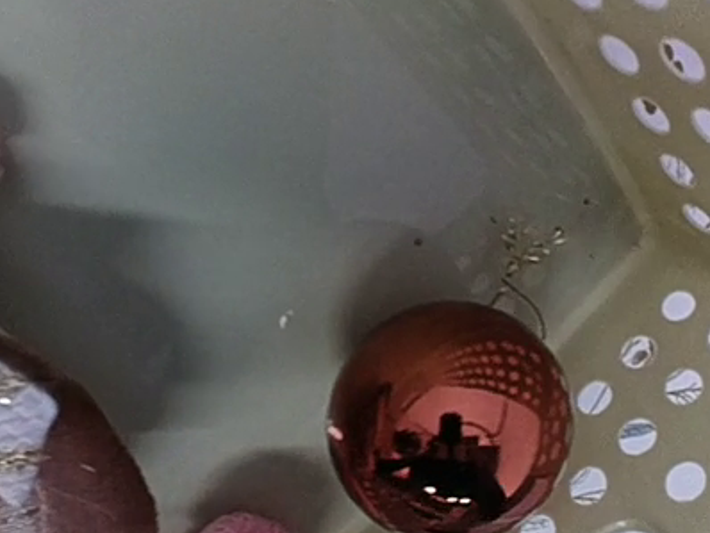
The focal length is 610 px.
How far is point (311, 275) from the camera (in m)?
0.122
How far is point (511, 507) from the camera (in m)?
0.100
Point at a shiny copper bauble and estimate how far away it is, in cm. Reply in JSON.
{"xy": [448, 410], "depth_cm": 9.9}
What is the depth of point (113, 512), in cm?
9.8
